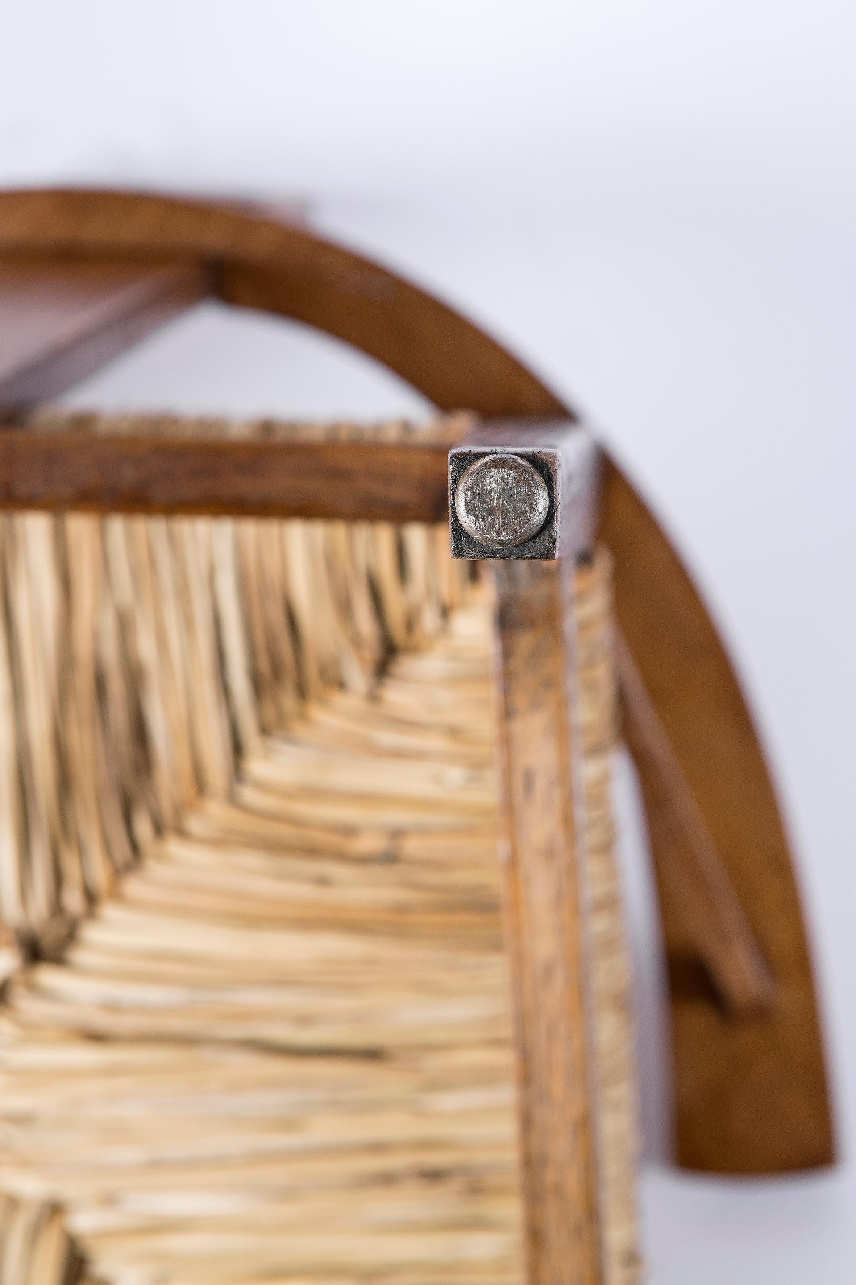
Prompt: Measure the straight-line distance from point (421, 557) to the scratched metal disc located at (502, 500). Answer in a sentence.
Response: The scratched metal disc located at (502, 500) lies at a distance from point (421, 557) of about 8.1 inches.

Prompt: Work out how far the scratched metal disc located at (502, 500) is from the camera's viewpoint. Answer in a sentence.
Response: The distance from the camera to the scratched metal disc located at (502, 500) is 20.6 inches.

Prompt: What depth would a depth sensor at the camera report for point (27, 711)? Answer in a sentence.
Response: The distance from the camera to point (27, 711) is 28.7 inches.

Prompt: From the camera, how far is point (421, 557)? Answer in a sentence.
Response: Relative to the camera, point (421, 557) sits at a depth of 28.6 inches.

Prompt: From this vantage point, how far off is point (474, 1100)? Answer in a sentence.
Response: Along the camera's viewing axis, point (474, 1100) is 27.9 inches out.

